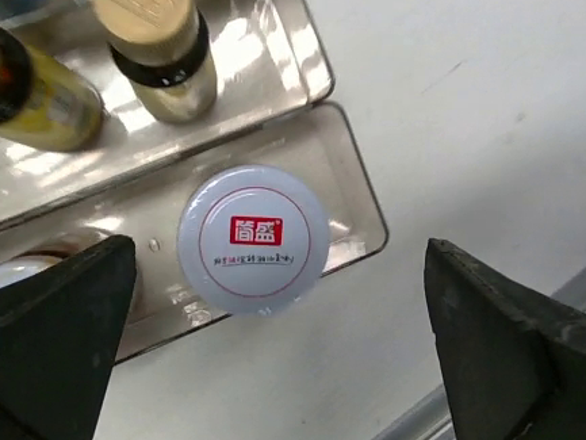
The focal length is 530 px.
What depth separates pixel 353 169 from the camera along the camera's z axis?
316 mm

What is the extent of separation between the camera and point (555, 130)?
334 mm

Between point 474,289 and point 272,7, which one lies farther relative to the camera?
point 272,7

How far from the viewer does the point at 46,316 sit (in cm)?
10.0

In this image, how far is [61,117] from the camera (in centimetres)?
22.5

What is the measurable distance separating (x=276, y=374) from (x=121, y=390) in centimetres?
8.9

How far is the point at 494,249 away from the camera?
1.097 ft

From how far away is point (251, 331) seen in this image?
316 millimetres

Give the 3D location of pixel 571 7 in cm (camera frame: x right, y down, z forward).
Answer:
(17.8, -13.6, 32.9)

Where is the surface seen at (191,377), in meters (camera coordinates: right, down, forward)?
(-0.059, 0.091, 0.313)

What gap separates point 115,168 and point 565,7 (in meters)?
0.294

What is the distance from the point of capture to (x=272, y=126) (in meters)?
0.306

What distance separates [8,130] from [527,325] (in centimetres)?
19.1

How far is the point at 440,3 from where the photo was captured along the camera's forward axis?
316mm

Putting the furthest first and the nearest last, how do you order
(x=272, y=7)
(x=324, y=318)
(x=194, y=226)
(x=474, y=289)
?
1. (x=324, y=318)
2. (x=272, y=7)
3. (x=194, y=226)
4. (x=474, y=289)

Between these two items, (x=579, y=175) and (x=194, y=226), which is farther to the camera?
(x=579, y=175)

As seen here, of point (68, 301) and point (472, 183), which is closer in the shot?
point (68, 301)

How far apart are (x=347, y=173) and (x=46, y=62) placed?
17.3 centimetres

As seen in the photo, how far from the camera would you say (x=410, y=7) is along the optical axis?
0.313 meters

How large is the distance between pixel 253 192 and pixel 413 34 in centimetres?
17.0

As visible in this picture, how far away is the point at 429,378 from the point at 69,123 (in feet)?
0.832

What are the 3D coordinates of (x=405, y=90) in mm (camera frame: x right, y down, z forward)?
(68, -79, 317)

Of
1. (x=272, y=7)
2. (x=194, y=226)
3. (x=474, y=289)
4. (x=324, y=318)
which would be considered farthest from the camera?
(x=324, y=318)
